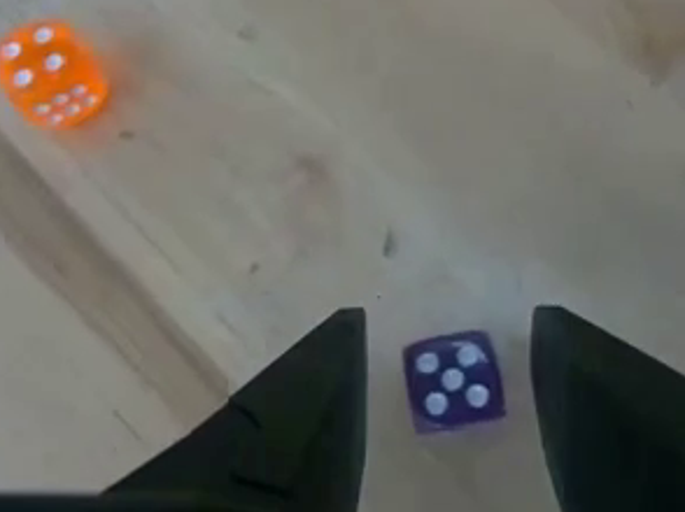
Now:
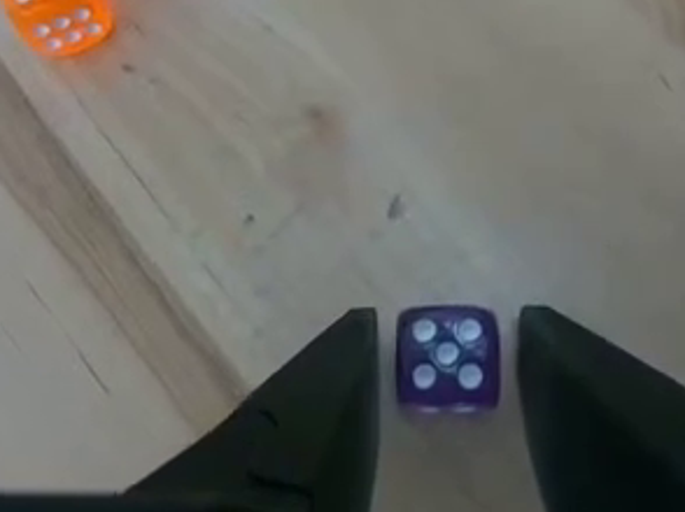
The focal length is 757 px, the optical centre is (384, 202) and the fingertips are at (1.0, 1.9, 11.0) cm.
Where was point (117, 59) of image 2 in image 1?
[115, 126]
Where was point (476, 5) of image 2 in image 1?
[446, 46]
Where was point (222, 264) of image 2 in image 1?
[235, 313]
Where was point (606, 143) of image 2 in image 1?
[581, 167]
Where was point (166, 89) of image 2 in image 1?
[164, 151]
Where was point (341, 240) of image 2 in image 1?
[342, 281]
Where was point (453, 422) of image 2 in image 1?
[465, 441]
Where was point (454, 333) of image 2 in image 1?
[456, 359]
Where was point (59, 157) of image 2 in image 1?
[73, 226]
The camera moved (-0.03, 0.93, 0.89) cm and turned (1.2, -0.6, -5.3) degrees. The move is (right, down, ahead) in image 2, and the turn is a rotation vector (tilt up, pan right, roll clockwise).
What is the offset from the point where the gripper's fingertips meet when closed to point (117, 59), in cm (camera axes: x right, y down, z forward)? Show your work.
Match in image 1: (115, 126)
Lens distortion: small
Without the rotation = (115, 126) rotated by (-1.2, 0.6, 5.3) degrees = (132, 118)
Disparity in y = 118 - 59 = 59 px
Pixels from centre = 118 - 202 = -84 px
Depth = (focal length * move down - pixels from centre * move ahead) / disparity = (757 * 0.93 - (-84) * 0.89) / 59 = (704.01 - (-74.76)) / 59 = 778.77 / 59 = 13.2 cm
Right of the camera = (x - centre x) * depth / focal length = (117 - 384) * 13.2 / 757 = -4.7 cm
Down from the camera = (y - centre y) * depth / focal length = (59 - 202) * 13.2 / 757 = -2.5 cm
Offset = (right, down, depth) - fingertips = (-4.7, -2.5, 13.2) - (1.0, 1.9, 11.0) = (-5.7, -4.4, 2.2) cm
Would the fingertips close on that exact spot? no
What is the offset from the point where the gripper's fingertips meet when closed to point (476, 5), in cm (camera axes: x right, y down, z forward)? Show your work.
Match in image 1: (446, 46)
Lens distortion: small
Without the rotation = (446, 46) rotated by (-1.2, 0.6, 5.3) degrees = (467, 69)
Disparity in y = 69 - 5 = 64 px
Pixels from centre = 69 - 202 = -133 px
Depth = (focal length * move down - pixels from centre * move ahead) / disparity = (757 * 0.93 - (-133) * 0.89) / 64 = (704.01 - (-118.37)) / 64 = 822.38 / 64 = 12.8 cm
Right of the camera = (x - centre x) * depth / focal length = (476 - 384) * 12.8 / 757 = 1.6 cm
Down from the camera = (y - centre y) * depth / focal length = (5 - 202) * 12.8 / 757 = -3.3 cm
Offset = (right, down, depth) - fingertips = (1.6, -3.3, 12.8) - (1.0, 1.9, 11.0) = (0.6, -5.2, 1.8) cm
Would the fingertips close on that exact spot? no
